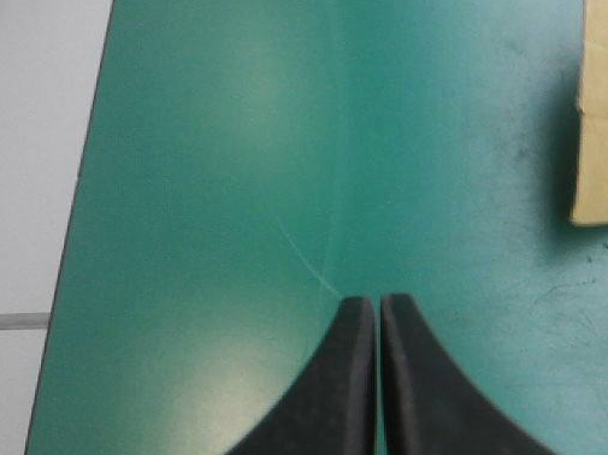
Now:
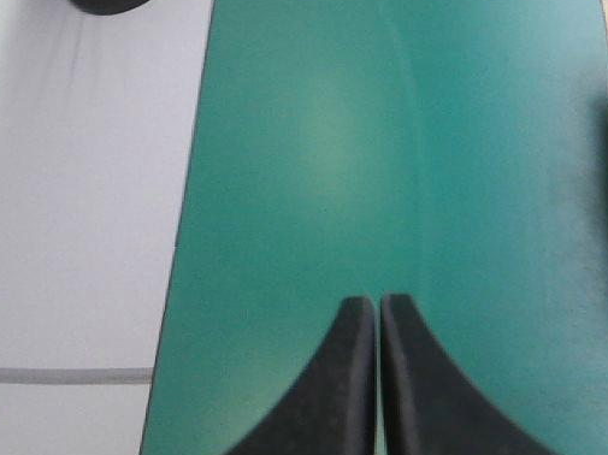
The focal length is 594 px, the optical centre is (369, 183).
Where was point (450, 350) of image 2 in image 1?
[365, 273]
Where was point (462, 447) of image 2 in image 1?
on the gripper
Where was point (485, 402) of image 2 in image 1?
on the gripper
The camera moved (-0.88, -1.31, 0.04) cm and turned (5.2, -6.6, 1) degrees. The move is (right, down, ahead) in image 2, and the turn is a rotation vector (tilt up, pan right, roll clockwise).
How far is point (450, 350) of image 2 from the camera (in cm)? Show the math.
Match in image 1: (365, 273)
Lens distortion: small
Corrected for the turn = (365, 273) rotated by (-5.2, 6.6, -1) degrees = (436, 329)
Disparity in y = 329 − 350 = -21 px
Pixels from centre = 329 − 183 = 146 px
Depth = (focal length × move down − pixels from centre × move ahead) ÷ disparity = (594 × (-1.31) − 146 × 0.04) ÷ (-21) = (-778.14 − 5.84) ÷ (-21) = -783.98 ÷ (-21) = 37.3 cm
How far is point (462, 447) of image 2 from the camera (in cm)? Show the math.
Match in image 1: it moves with the camera, so can't triangulate
Depth ≈ 6.8 cm
